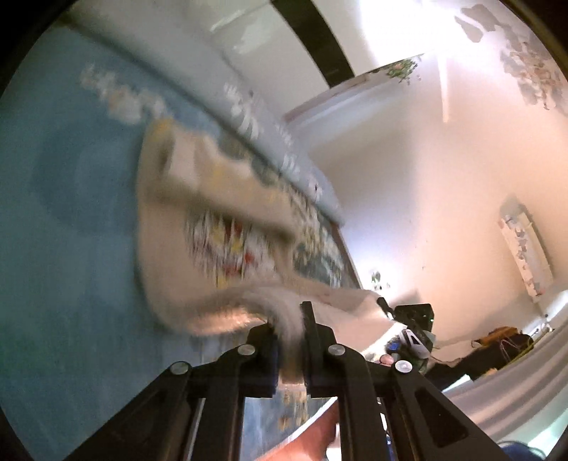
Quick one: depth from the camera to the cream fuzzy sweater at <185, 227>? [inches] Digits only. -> 9.0
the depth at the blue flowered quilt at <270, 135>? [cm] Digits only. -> 65.7
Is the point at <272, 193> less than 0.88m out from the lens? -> yes
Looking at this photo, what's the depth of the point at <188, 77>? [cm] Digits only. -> 35.0
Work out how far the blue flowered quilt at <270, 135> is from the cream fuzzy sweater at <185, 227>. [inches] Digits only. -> 22.0
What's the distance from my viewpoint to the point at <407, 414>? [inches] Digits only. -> 1.6
